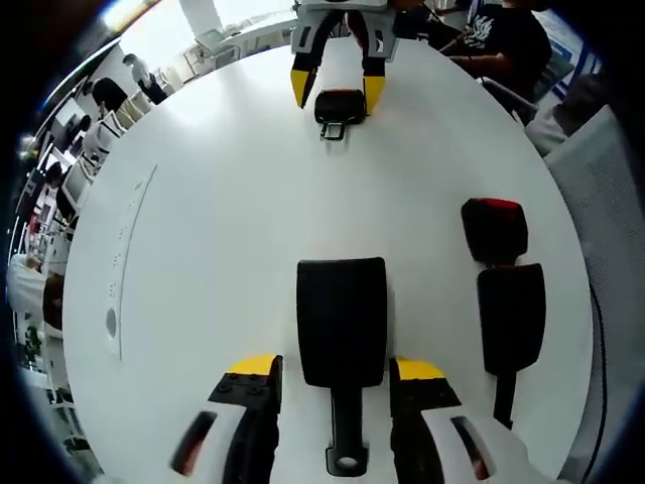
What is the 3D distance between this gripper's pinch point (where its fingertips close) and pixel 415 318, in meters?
0.06

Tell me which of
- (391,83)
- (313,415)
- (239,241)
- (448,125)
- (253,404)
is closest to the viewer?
(253,404)

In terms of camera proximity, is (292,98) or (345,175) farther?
(292,98)

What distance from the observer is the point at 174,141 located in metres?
0.24

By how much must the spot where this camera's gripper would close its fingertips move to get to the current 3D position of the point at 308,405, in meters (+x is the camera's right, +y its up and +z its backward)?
(-0.020, -0.040, -0.002)

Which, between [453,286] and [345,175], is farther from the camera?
[345,175]

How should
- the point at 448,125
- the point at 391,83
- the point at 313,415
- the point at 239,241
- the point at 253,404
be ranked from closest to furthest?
the point at 253,404, the point at 313,415, the point at 239,241, the point at 448,125, the point at 391,83

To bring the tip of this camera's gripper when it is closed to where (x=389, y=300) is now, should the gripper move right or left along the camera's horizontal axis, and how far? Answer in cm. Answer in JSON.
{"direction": "right", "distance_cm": 3.3}

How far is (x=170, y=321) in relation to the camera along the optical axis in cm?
14.6

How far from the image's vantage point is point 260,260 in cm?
15.3

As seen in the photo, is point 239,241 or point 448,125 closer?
point 239,241

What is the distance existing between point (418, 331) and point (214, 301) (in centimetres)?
15.1

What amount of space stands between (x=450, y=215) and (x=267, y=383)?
0.542 ft

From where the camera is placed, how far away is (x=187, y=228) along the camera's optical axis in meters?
0.17

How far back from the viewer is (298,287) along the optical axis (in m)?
0.11

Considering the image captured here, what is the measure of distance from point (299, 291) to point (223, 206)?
0.12m

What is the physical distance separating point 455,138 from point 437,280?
15.7cm

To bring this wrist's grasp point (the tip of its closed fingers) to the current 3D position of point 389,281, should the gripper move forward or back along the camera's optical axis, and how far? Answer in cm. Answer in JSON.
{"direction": "forward", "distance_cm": 2.3}

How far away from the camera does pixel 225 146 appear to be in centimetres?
20.3

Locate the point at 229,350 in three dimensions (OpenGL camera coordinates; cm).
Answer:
(-7.7, -6.9, -13.5)

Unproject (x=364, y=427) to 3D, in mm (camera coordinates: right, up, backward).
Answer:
(21, -113, -109)

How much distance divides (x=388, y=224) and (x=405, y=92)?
20.7cm

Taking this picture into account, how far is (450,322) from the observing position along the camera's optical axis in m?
0.12

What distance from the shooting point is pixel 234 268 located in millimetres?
154

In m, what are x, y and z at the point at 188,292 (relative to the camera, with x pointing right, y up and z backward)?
(-0.124, -0.030, -0.152)

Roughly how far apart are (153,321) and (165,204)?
0.438ft

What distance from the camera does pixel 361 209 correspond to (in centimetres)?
15.7
